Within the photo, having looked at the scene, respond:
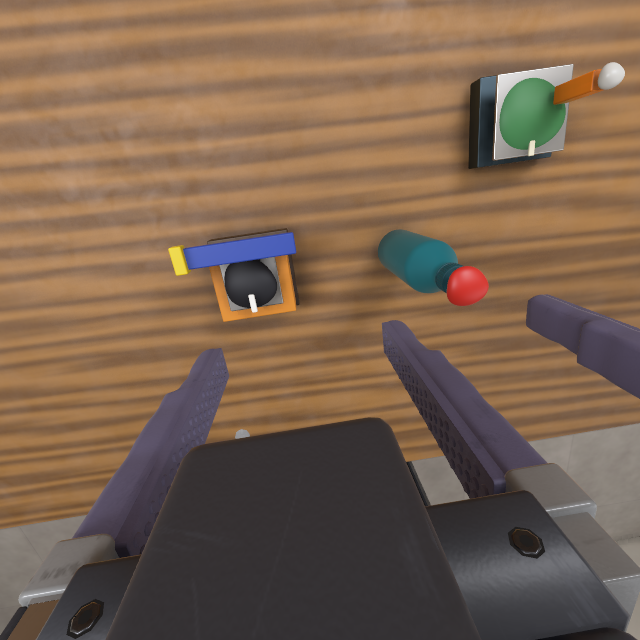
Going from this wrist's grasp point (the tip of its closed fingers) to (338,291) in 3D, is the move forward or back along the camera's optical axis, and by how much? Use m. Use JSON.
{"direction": "forward", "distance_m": 0.381}

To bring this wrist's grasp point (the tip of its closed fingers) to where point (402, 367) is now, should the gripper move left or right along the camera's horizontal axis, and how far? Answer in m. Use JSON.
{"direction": "right", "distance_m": 0.042}

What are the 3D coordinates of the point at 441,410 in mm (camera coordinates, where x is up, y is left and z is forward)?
(-27, -37, 99)

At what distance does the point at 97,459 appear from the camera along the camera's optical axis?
63.2cm

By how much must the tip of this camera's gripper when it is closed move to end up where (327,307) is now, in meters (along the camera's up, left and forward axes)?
(0.036, -0.021, 0.390)

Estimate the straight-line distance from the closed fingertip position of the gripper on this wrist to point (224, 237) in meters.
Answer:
0.385

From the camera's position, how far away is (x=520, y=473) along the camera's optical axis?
0.234 feet

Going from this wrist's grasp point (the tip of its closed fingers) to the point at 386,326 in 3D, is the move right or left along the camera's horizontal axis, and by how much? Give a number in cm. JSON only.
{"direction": "right", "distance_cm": 4.0}

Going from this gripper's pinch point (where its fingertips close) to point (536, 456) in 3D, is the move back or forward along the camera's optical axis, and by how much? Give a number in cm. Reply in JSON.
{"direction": "back", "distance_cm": 9.1}

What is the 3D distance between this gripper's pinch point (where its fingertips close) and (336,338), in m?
0.414

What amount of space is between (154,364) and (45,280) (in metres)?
0.206

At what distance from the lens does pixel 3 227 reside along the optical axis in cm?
47.7

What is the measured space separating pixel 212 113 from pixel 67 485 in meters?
0.735

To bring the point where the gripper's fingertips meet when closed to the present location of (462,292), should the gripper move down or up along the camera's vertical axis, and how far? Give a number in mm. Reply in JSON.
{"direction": "up", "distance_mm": 41}

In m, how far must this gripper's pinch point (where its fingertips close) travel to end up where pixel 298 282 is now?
0.380

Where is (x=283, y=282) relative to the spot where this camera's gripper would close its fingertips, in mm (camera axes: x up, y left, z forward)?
(69, 45, 303)

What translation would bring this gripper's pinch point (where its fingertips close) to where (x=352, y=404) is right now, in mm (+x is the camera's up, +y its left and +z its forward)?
(-148, -71, 463)

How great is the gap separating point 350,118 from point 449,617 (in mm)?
534

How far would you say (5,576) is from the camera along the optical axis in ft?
6.025

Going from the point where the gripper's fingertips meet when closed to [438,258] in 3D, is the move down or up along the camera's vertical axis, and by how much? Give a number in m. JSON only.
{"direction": "up", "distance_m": 0.084}
